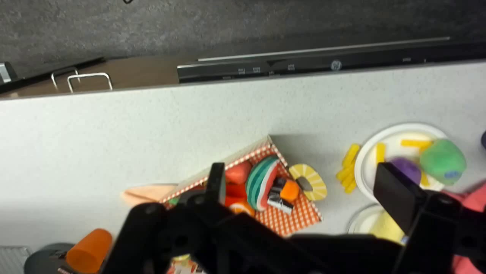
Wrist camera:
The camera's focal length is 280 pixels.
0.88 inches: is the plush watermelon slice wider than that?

Yes.

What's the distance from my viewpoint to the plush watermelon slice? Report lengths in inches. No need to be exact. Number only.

21

